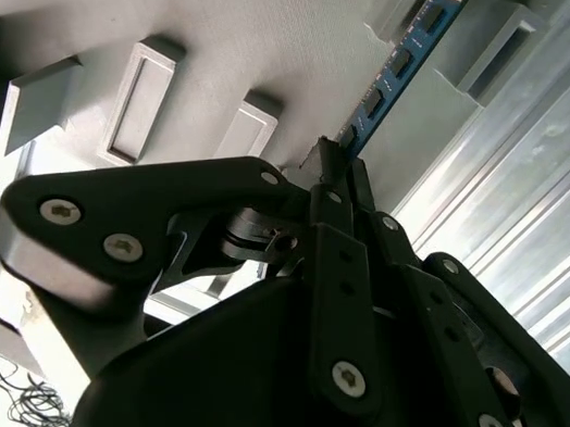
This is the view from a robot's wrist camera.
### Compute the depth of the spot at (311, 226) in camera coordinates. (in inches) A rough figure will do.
4 inches.

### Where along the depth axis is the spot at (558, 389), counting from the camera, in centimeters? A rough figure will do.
9 centimeters.

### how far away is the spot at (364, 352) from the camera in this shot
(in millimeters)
73 millimeters.

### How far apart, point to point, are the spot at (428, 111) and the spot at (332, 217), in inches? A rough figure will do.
4 inches.

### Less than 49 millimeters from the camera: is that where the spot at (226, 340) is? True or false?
False.

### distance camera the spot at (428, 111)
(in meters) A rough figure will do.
0.19 meters.

